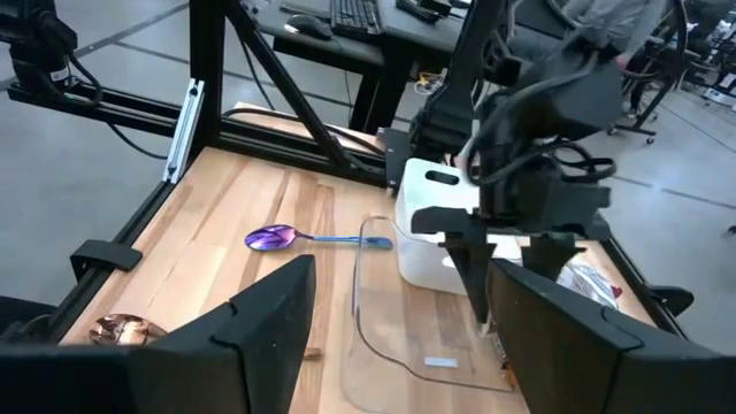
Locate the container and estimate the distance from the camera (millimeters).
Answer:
(391, 334), 422 millimeters

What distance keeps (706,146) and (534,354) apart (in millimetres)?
6736

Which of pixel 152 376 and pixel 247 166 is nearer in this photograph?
pixel 152 376

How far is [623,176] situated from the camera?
3524 mm

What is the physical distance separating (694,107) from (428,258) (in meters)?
7.068

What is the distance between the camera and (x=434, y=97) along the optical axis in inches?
21.92

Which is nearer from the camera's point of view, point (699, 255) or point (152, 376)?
point (152, 376)

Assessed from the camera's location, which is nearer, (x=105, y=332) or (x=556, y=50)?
(x=556, y=50)

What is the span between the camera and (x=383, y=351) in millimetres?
403

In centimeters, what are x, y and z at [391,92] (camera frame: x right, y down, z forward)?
(7.0, -36.4, 117.1)

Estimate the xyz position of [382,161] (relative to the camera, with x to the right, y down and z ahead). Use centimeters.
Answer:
(2.4, -8.6, 68.2)

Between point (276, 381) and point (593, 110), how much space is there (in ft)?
0.918

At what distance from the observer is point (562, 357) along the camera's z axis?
0.072 meters

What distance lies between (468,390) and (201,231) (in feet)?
1.187

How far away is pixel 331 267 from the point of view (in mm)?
476

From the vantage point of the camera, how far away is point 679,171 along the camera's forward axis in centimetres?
399.8

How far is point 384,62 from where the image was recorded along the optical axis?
110.6cm

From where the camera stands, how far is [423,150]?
62.4 cm
